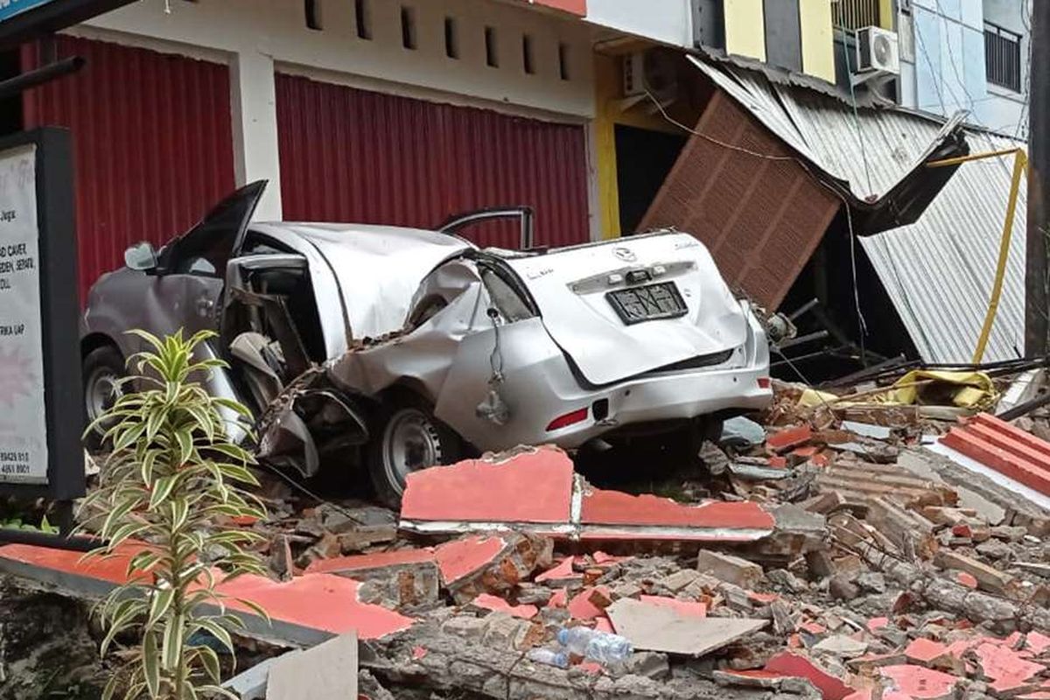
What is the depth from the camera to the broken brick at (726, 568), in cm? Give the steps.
Opposite edges: (697, 558), (762, 579)
True span across the view: about 28.5 cm
Apparent span = sqrt((762 - 697)^2 + (579 - 558)^2) = 68 px
Focal length: about 1240 px
Distance from the camera = focal length * true span / apparent span = 1240 * 28.5 / 68 = 519.7 cm
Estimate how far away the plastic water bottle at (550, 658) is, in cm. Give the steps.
Opposite edges: (528, 652), (568, 662)
True span across the view: about 14.1 cm
Apparent span = sqrt((568 - 528)^2 + (662 - 652)^2) = 41 px
Distance from the camera = focal length * true span / apparent span = 1240 * 14.1 / 41 = 426.4 cm
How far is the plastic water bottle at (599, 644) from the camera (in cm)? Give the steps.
Opposite edges: (556, 635), (631, 654)
True span across the view: about 26.5 cm
Apparent span = sqrt((631 - 556)^2 + (654 - 635)^2) = 77 px
Distance from the camera = focal length * true span / apparent span = 1240 * 26.5 / 77 = 426.8 cm
